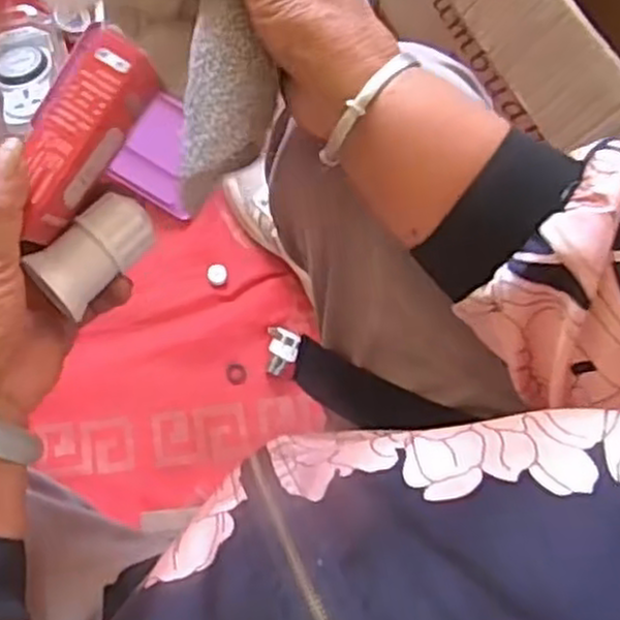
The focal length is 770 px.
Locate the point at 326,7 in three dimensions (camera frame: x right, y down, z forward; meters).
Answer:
(0.007, -0.133, 0.329)

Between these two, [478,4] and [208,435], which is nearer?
[478,4]

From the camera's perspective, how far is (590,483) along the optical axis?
27.0 centimetres

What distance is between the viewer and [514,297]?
33.3 cm

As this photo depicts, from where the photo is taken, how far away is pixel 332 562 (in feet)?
0.90

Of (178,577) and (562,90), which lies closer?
(178,577)

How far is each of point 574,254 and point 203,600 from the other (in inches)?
7.44

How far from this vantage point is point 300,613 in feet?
0.88

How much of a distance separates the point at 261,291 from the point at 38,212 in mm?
529

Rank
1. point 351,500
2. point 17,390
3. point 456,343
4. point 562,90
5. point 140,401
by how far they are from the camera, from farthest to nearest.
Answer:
point 140,401
point 562,90
point 456,343
point 17,390
point 351,500

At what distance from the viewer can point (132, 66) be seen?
0.34 metres

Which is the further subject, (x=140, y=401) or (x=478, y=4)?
(x=140, y=401)

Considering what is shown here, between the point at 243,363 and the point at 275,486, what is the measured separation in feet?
1.73

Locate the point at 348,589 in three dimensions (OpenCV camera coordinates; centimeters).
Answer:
(1.0, 8.6, 26.5)

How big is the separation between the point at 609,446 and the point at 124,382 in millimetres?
610

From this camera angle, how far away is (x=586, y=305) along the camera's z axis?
321mm

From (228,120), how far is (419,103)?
8.7 centimetres

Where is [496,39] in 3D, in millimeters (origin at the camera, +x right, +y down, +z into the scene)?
(165, -243, 691)

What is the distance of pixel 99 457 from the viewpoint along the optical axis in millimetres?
808

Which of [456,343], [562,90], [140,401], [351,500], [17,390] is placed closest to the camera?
[351,500]

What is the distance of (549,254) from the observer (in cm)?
32.0

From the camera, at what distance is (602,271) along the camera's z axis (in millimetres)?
319

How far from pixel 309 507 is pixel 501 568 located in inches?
3.11
